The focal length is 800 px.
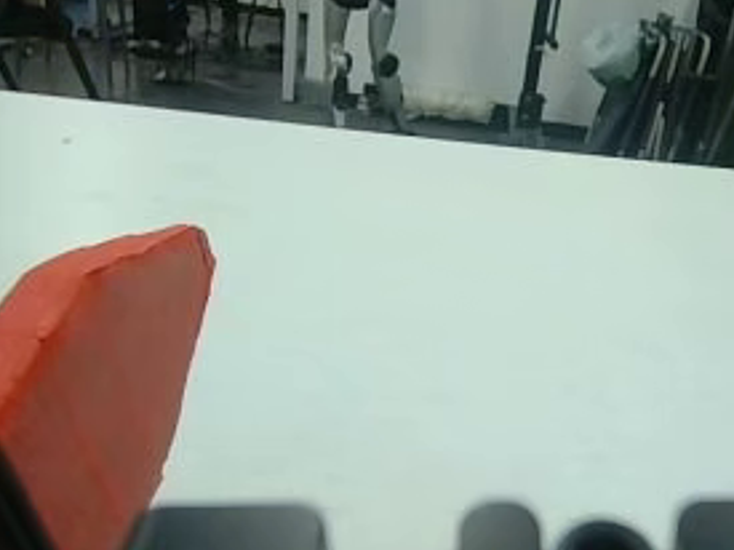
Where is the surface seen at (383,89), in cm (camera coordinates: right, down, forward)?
(6.2, -64.8, 289.1)

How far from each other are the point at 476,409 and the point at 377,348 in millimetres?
53

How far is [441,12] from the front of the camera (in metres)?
3.452

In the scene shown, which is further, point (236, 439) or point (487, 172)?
point (487, 172)

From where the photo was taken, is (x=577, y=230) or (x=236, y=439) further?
(x=577, y=230)

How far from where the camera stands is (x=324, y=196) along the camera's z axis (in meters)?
0.487

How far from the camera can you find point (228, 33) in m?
3.928

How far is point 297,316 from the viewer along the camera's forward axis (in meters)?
0.341

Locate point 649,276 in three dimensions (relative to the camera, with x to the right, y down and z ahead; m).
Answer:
(0.156, 0.000, 0.430)

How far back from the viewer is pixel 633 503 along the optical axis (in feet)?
0.791

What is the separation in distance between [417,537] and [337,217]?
10.27 inches

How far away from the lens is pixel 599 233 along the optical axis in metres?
0.484

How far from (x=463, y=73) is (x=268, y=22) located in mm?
970

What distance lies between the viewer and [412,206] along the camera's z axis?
49.0cm

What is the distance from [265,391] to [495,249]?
7.69 inches

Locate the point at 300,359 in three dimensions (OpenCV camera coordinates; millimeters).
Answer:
(-24, 32, 307)

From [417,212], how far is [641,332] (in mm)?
170

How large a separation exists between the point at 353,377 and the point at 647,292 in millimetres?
190

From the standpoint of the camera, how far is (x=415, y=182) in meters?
0.537

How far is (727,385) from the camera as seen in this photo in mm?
320
